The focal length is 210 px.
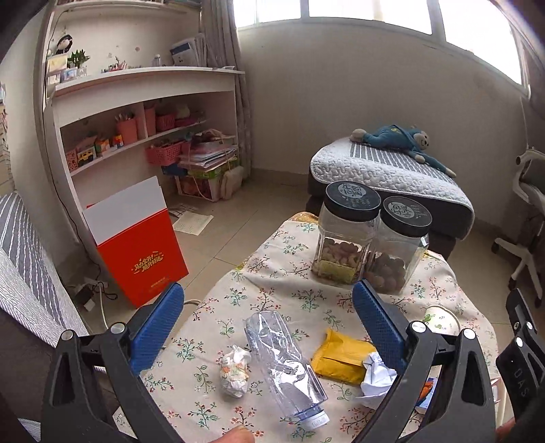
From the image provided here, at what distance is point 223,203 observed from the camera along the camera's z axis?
3.815 feet

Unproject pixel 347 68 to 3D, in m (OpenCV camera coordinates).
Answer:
(0.417, -0.825, 0.817)

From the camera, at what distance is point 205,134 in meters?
1.010

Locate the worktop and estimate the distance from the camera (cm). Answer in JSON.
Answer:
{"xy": [273, 273], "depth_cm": 39.0}

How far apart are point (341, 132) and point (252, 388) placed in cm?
117.8

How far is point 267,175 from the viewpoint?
53.68 inches

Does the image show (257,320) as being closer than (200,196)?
Yes

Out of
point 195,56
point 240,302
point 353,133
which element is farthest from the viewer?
point 195,56

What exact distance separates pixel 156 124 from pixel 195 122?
0.860 ft

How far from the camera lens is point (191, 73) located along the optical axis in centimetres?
67.6

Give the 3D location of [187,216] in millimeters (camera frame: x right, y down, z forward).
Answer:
(-430, -50, 1067)

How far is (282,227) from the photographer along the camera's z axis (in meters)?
0.520

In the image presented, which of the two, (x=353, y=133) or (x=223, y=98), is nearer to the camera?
(x=353, y=133)

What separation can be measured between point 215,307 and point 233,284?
61mm

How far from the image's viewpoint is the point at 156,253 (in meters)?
0.598

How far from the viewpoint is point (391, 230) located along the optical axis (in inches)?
10.92

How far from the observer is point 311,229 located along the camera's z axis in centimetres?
48.6

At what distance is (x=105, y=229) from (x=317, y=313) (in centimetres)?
54.1

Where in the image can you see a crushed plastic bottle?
(284, 365)
